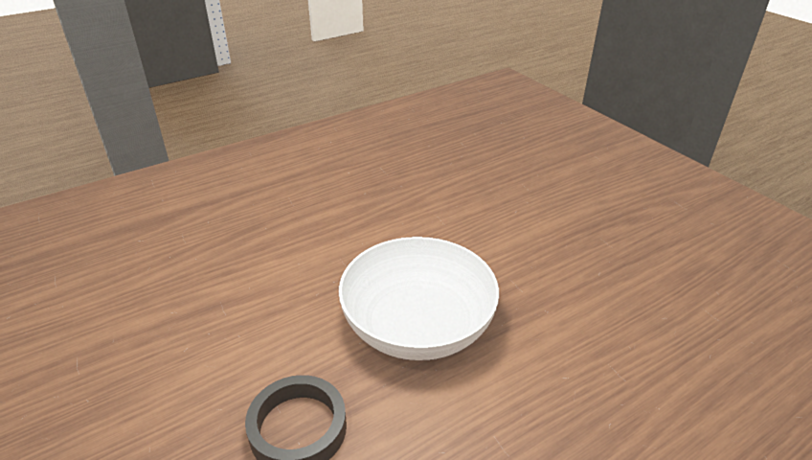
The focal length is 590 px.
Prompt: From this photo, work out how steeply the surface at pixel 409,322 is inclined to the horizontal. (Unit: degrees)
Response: roughly 0 deg

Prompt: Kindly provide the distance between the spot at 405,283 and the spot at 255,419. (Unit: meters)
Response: roughly 0.259 m

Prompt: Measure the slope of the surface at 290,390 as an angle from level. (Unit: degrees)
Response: roughly 89 deg

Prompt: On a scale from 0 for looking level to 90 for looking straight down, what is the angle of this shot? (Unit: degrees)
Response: roughly 38 deg

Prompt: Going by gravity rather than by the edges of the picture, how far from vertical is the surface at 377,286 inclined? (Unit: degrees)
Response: roughly 46 deg

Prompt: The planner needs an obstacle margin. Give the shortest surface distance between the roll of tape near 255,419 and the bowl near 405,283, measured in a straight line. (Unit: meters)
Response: roughly 0.058 m

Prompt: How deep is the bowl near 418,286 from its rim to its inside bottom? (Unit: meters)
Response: roughly 0.054 m

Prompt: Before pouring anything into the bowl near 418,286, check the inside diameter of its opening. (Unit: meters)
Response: roughly 0.178 m

